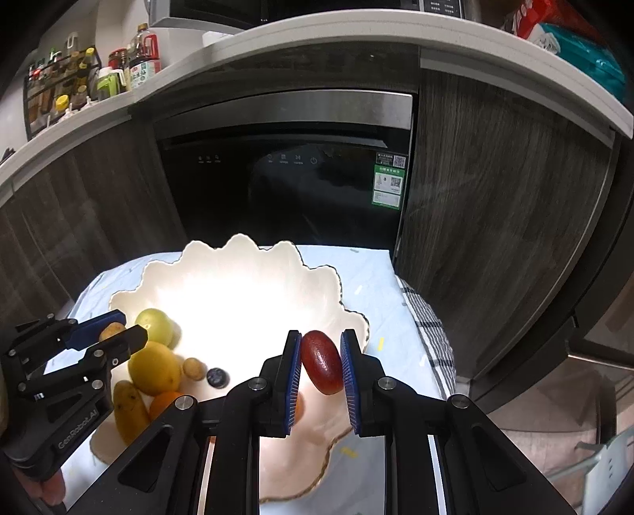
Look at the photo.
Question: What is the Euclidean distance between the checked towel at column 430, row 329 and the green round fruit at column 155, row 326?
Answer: roughly 298 millimeters

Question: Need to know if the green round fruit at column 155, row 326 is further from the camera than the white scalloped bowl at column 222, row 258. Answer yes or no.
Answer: no

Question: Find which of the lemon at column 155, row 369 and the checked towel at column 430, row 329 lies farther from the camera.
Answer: the checked towel

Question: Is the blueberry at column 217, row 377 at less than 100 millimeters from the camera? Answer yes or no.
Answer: no

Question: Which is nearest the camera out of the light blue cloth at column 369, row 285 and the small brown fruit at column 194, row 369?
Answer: The small brown fruit is closest.

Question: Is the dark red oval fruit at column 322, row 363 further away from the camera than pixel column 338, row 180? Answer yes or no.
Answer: no

